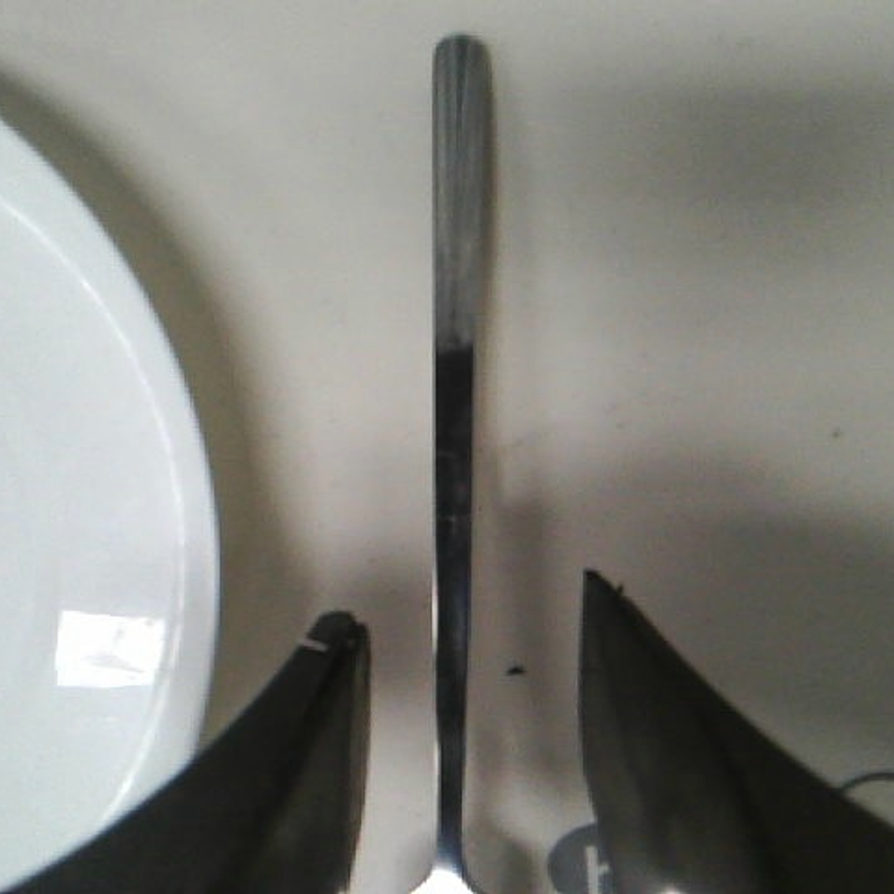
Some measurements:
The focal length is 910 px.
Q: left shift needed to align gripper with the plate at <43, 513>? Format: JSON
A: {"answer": true}
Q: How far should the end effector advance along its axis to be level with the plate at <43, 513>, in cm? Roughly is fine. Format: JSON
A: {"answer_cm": 5}
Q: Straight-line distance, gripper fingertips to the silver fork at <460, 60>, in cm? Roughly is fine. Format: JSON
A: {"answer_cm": 10}
